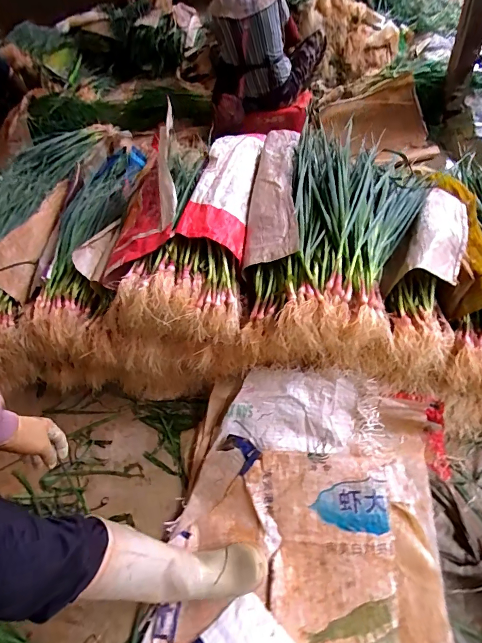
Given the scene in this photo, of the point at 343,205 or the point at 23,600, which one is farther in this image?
the point at 343,205

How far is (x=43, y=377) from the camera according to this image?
1252 mm

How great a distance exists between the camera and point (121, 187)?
1.442 metres

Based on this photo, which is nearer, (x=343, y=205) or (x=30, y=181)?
(x=343, y=205)

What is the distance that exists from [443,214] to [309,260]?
15.07 inches

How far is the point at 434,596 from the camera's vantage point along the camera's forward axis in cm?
73.6

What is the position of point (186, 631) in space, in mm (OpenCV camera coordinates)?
(-113, 646, 789)

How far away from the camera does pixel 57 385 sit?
4.119ft

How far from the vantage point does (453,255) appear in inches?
33.33

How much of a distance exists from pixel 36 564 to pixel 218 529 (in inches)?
19.93

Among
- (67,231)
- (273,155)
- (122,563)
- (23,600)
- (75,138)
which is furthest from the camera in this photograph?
(75,138)

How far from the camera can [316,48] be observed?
89.52 inches

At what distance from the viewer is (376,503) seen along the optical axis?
83.7 centimetres

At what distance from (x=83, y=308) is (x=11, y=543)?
0.701 meters

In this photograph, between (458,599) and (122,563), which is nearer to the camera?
(122,563)

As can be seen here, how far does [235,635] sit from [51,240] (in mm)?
1178

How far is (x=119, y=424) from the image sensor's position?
1.162 metres

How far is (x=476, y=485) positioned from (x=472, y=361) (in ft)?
1.024

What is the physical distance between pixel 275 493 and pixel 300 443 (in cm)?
13.6

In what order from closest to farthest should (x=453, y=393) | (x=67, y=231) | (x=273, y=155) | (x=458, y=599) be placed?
(x=458, y=599)
(x=453, y=393)
(x=273, y=155)
(x=67, y=231)

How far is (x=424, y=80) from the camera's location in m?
2.194

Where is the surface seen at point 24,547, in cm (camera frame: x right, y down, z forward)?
(-27.6, 28.8, 48.8)

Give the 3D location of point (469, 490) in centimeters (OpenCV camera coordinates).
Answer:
(55.3, 40.8, 89.2)
